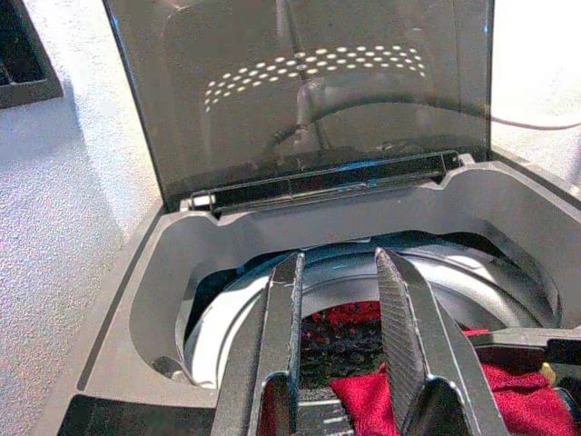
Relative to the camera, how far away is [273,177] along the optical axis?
497 mm

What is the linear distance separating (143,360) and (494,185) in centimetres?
42.1

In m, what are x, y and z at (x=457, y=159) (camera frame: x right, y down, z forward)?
(0.212, -0.073, 0.474)

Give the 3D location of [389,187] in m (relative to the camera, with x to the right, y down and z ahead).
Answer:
(0.124, -0.037, 0.478)

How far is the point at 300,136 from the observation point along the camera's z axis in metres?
0.480

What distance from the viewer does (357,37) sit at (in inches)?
17.08

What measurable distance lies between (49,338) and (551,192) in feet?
1.967

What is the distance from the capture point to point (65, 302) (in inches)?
19.05

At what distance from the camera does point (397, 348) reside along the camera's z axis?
8.2 cm

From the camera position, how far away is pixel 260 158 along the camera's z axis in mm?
486

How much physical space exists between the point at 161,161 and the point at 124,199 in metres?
0.239

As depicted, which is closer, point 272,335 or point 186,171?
point 272,335

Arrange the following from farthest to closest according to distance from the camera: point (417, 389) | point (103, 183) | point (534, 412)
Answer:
point (103, 183), point (534, 412), point (417, 389)

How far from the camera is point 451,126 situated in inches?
18.84

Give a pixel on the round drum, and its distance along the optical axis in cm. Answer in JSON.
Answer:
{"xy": [508, 273], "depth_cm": 45.6}

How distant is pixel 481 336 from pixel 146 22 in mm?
438

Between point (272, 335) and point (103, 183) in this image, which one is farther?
point (103, 183)

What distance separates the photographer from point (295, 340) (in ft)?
0.243
